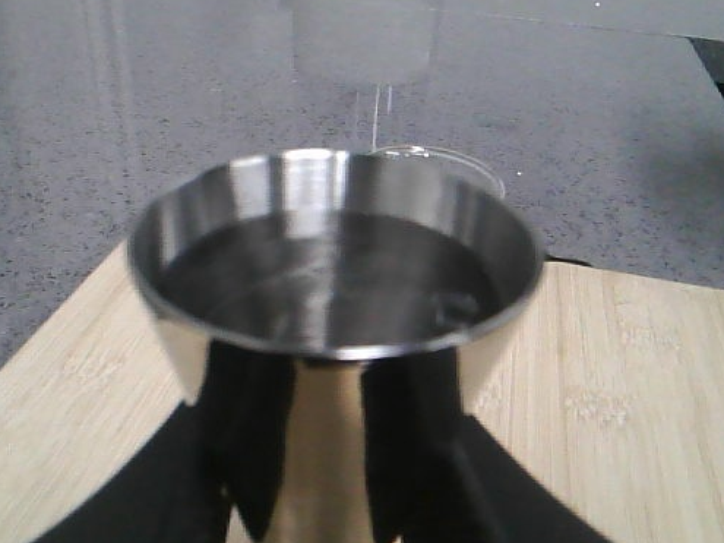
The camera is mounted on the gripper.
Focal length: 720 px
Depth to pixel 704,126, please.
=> The camera depth at pixel 704,126 is 49.7cm.
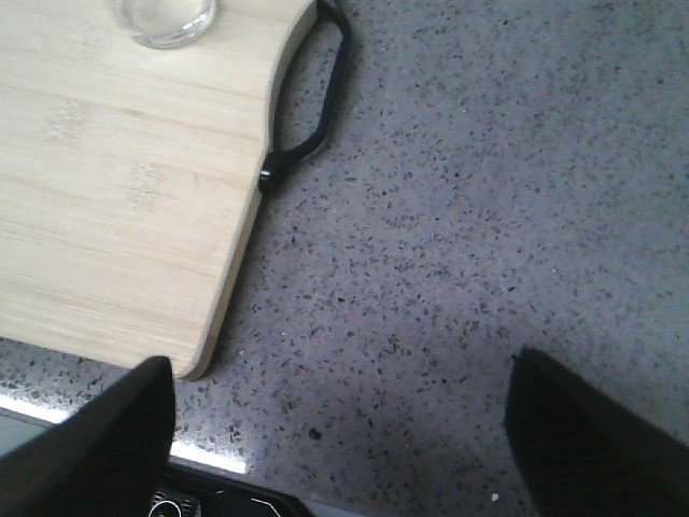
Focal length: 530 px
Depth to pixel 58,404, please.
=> The camera depth at pixel 58,404 is 20.2cm.
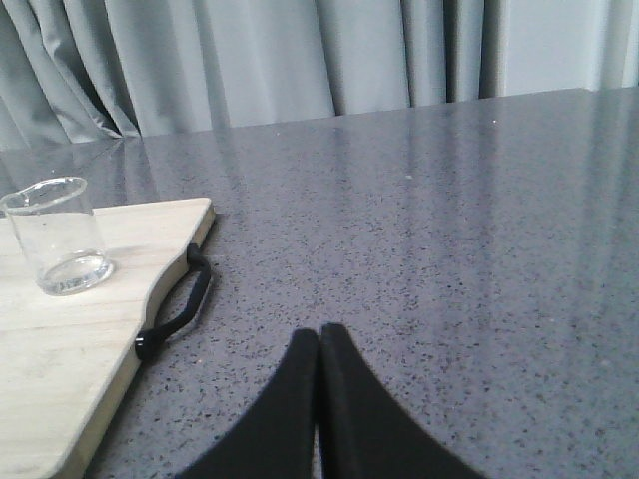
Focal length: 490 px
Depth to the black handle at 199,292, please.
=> The camera depth at the black handle at 199,292 is 30.0cm.
